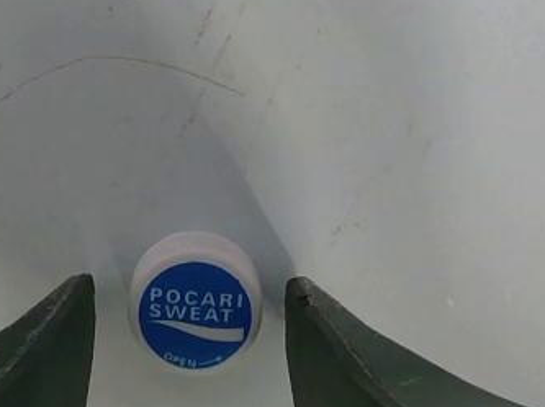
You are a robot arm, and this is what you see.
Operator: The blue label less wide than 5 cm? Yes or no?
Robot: Yes.
